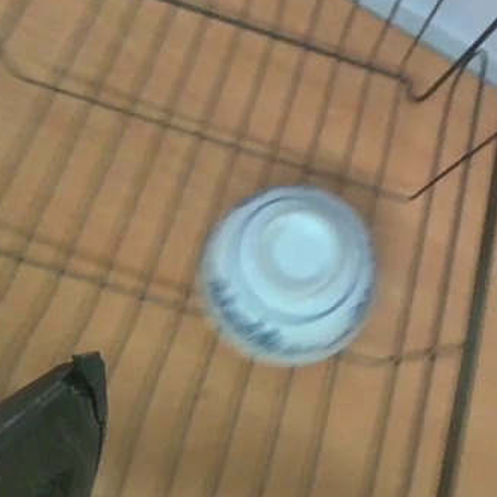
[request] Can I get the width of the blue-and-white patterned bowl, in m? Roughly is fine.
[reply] 0.11
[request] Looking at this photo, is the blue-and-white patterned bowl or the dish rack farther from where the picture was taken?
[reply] dish rack
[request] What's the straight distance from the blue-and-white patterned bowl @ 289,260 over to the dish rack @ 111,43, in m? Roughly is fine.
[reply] 0.23
